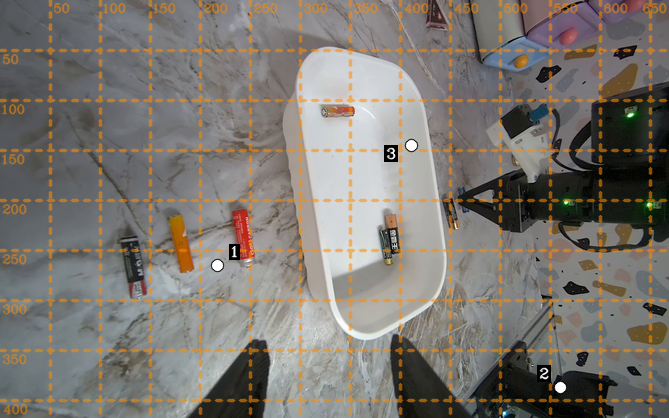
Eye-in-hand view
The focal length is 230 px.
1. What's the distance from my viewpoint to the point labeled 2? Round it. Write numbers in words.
thirty-nine centimetres
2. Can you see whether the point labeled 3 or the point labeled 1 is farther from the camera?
the point labeled 3
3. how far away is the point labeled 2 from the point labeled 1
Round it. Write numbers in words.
fifty-six centimetres
